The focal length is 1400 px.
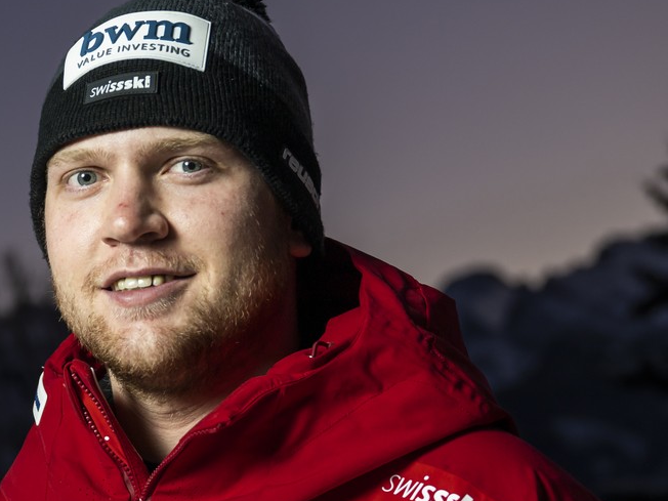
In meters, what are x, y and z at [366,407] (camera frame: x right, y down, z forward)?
(0.06, 0.27, 2.45)

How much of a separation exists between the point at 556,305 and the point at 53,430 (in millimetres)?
64724

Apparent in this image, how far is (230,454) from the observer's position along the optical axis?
7.87 feet

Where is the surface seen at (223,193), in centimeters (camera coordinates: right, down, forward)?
(-22, -11, 279)

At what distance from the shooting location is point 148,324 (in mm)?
2655

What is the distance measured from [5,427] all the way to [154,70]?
21908 millimetres

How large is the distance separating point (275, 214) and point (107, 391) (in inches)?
22.4

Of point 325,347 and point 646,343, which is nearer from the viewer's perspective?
point 325,347

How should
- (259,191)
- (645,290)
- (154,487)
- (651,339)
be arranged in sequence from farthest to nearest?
(651,339) → (645,290) → (259,191) → (154,487)

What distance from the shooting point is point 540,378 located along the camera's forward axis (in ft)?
190

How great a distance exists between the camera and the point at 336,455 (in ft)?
7.79

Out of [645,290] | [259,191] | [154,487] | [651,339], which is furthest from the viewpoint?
[651,339]

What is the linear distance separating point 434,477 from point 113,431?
625 mm

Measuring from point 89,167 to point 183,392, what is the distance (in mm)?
520

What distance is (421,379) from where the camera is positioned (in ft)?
8.07

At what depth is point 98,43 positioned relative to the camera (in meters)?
3.01

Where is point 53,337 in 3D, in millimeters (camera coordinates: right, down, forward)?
(-5129, 1589, 25269)

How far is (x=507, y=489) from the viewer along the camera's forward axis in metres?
2.32

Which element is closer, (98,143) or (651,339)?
(98,143)

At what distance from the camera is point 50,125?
2989 mm

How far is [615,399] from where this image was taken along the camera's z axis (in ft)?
182

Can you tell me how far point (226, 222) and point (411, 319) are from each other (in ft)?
1.42
